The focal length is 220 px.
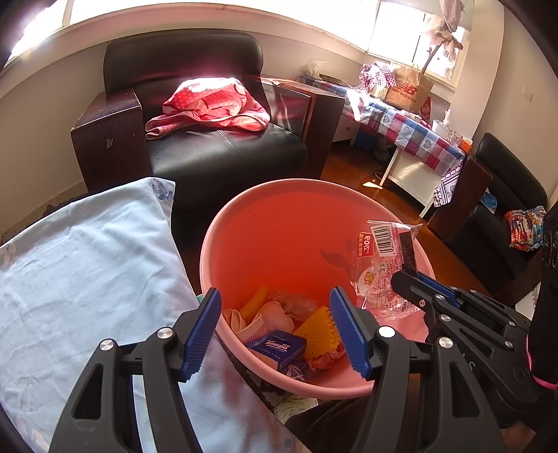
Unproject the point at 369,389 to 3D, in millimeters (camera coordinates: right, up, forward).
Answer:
(59, -98, 103)

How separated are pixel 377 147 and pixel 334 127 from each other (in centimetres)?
126.1

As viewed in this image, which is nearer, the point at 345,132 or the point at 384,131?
the point at 384,131

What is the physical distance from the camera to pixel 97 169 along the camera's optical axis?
35.4cm

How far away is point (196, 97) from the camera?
2.021 ft

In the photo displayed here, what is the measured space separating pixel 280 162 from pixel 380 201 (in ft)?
2.677

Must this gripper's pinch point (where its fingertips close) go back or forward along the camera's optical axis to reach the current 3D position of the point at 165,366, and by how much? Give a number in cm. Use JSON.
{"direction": "back", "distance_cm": 7.4}

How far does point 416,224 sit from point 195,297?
1.360 metres

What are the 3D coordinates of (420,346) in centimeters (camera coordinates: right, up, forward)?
(6.2, -4.8, 7.0)

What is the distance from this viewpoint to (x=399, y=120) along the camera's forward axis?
995 mm

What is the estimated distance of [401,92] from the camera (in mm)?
1108

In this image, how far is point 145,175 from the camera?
46.3cm

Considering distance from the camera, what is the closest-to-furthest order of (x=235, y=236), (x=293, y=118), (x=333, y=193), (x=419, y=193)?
(x=235, y=236), (x=333, y=193), (x=293, y=118), (x=419, y=193)

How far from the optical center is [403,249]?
150mm

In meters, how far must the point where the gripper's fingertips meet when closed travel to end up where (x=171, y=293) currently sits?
0.095

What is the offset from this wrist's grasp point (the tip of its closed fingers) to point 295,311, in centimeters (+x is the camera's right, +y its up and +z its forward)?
(3.2, -9.1, 21.8)

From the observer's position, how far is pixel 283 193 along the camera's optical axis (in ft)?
0.796

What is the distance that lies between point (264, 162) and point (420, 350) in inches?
26.82

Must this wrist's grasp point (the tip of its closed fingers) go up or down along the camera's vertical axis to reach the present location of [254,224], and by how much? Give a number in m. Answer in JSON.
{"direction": "up", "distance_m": 0.048}

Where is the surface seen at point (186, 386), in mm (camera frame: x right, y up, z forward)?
(-65, -107, 117)

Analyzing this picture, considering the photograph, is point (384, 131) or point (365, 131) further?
point (365, 131)

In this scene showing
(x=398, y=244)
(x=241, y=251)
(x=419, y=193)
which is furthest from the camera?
(x=419, y=193)

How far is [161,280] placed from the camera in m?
0.166

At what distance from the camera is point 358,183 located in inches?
51.77

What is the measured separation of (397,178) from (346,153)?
526mm

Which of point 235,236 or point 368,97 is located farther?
point 368,97

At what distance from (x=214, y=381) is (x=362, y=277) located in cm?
14.7
